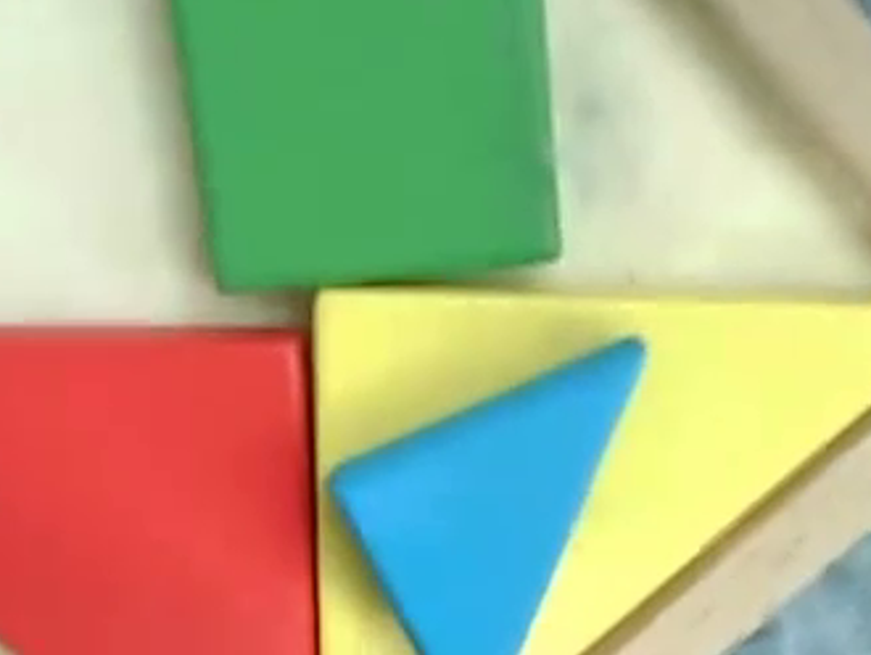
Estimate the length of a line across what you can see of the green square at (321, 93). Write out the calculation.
Actual size ≈ 3.6 cm
Opposite edges: (187, 107), (549, 71)
Apparent size = √((549 - 187)² + (107 - 71)²) = 364 px
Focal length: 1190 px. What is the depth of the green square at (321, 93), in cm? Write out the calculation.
Distance = focal length × actual size / apparent size = 1190 × 3.6 / 364 = 11.8 cm
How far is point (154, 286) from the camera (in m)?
0.129
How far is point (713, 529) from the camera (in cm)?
13.2
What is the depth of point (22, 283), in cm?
12.9
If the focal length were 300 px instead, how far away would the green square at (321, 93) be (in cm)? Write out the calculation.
Distance = focal length × actual size / apparent size = 300 × 3.6 / 364 = 3.0 cm
